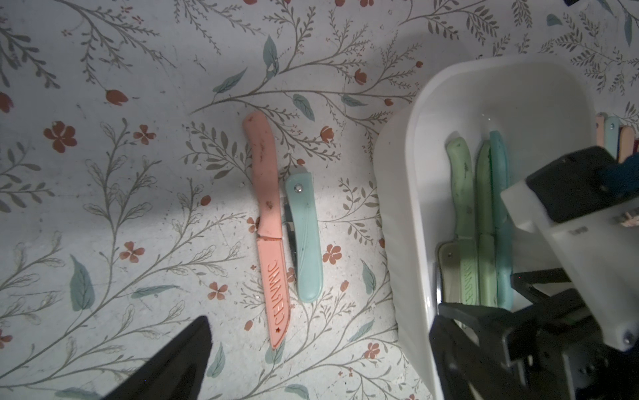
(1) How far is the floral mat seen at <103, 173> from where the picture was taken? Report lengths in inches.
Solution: roughly 5.8 inches
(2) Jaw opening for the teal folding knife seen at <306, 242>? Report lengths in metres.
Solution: roughly 0.025 metres
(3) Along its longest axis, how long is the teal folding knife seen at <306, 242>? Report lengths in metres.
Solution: roughly 0.098 metres
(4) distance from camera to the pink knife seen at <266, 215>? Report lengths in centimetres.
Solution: roughly 16.5 centimetres
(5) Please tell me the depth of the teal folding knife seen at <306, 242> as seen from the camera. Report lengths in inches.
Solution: roughly 6.8 inches
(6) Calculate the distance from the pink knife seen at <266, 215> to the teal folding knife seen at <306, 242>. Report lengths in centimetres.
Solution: roughly 3.6 centimetres
